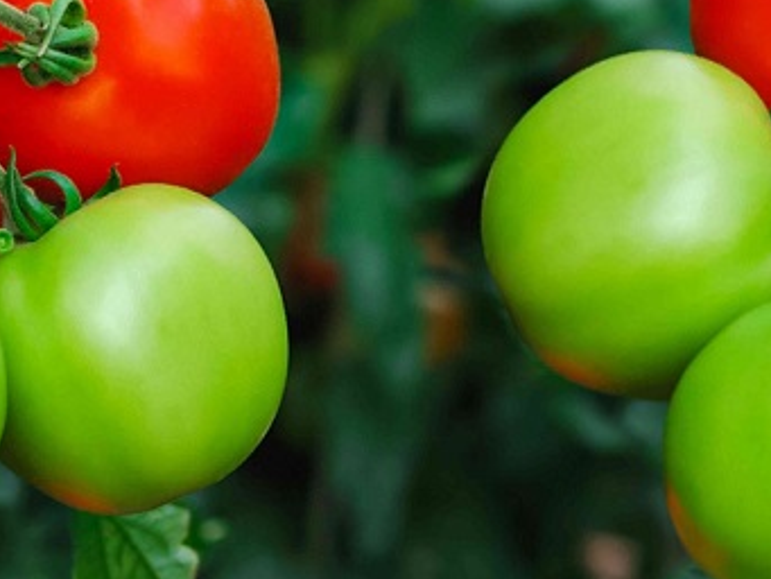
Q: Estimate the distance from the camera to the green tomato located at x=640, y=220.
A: approx. 25in
